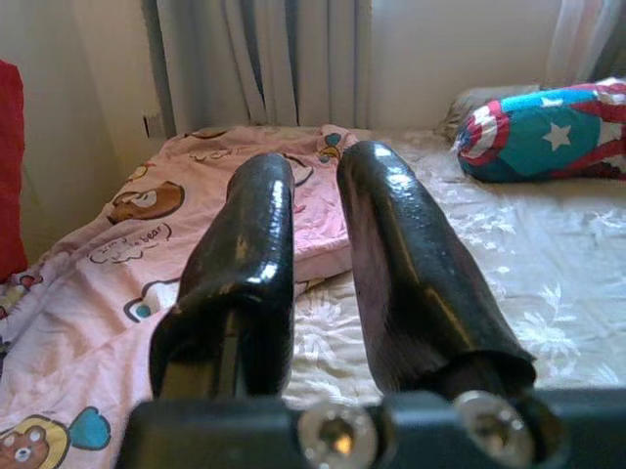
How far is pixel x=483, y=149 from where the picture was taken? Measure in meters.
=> 0.996
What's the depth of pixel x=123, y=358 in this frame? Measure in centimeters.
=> 49.4
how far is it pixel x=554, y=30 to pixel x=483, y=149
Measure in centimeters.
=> 52.4
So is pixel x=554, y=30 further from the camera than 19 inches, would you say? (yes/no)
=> Yes.
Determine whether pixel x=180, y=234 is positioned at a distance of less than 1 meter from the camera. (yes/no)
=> Yes.
